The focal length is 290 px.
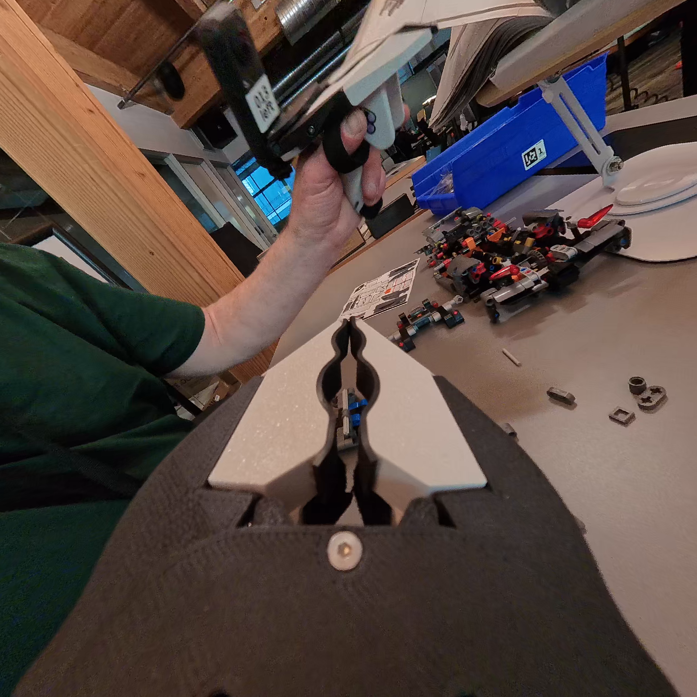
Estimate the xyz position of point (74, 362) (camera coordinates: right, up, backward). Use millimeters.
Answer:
(-279, -14, -298)

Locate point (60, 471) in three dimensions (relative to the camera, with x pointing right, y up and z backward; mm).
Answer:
(-245, -105, -250)

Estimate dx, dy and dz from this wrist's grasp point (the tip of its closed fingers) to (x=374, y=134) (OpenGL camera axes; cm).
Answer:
(2.2, 16.8, -9.8)

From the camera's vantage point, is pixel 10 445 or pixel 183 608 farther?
pixel 10 445

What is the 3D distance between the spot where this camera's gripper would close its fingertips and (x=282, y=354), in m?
0.423

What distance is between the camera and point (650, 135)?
1.293 ft

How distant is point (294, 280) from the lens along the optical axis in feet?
1.199

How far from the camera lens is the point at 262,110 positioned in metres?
0.274

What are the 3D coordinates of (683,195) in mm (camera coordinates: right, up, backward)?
(293, 134, -256)

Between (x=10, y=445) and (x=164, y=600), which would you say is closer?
(x=164, y=600)

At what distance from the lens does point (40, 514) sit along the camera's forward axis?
8.93 inches

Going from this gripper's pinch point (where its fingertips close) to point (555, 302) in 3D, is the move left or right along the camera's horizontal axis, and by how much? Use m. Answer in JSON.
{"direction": "right", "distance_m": 0.183}

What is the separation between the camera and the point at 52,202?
10.726 ft

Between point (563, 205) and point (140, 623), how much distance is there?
50.5 cm

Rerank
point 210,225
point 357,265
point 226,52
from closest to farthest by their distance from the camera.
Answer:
point 226,52
point 357,265
point 210,225

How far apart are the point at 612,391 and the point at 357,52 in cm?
31.2

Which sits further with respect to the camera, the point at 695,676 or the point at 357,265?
the point at 357,265

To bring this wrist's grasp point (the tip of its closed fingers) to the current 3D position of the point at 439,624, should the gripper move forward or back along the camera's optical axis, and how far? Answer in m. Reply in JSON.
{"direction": "back", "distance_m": 0.111}

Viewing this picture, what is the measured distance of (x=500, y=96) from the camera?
0.320m

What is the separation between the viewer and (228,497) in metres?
0.061

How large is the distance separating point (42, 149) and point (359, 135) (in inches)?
31.73

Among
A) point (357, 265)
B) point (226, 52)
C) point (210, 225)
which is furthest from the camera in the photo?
point (210, 225)

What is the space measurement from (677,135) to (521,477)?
1.798ft

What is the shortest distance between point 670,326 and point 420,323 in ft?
0.640

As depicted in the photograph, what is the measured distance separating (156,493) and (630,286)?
31.7 centimetres

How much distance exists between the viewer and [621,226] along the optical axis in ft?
0.765

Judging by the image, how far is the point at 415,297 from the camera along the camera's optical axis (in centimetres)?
42.4
